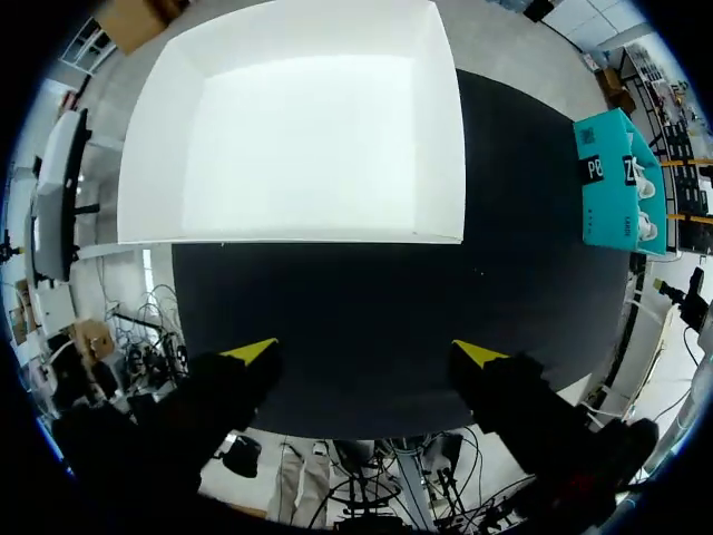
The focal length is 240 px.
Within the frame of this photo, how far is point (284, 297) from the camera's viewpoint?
12.67 inches

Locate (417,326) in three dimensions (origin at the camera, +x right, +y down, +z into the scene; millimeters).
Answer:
(79, 101, 339)

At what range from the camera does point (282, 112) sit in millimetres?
283

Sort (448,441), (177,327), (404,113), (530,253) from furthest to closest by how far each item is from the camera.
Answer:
1. (177,327)
2. (448,441)
3. (530,253)
4. (404,113)

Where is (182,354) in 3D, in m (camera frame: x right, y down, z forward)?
(-1.156, 0.605, 1.054)

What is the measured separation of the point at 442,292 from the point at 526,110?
395 mm

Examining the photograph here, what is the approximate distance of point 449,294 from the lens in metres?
0.336

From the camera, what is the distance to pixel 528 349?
36.5cm

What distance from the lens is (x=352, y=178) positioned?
0.997 feet

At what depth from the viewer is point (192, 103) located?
0.256 m

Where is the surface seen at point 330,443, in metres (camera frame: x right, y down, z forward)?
(-0.164, 0.873, 0.854)

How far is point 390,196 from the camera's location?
31.0cm

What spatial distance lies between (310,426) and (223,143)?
51.7 centimetres

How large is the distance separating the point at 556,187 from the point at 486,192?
0.618ft

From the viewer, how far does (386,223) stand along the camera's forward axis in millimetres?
315

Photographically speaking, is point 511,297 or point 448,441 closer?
point 511,297

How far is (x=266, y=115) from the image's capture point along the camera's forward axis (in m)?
0.282

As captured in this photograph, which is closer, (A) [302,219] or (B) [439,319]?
(A) [302,219]

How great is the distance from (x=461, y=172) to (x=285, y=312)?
290 mm

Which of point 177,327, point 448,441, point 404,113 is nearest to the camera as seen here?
point 404,113

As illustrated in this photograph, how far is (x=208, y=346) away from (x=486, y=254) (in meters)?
0.490

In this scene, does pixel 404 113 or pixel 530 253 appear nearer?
pixel 404 113

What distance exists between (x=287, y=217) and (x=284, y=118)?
15.2 cm
